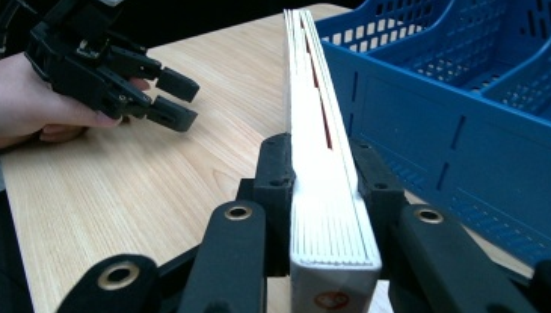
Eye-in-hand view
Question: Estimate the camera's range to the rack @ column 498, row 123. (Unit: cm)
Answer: ~17.2 cm

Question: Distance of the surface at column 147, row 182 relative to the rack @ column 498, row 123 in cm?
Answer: ~25.1 cm

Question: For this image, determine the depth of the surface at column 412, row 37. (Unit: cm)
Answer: ~26.3 cm

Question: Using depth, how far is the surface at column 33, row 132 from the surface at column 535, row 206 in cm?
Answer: ~38.1 cm

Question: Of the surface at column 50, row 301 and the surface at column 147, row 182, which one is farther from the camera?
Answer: the surface at column 147, row 182

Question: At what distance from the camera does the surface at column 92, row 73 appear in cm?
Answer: ~25.6 cm

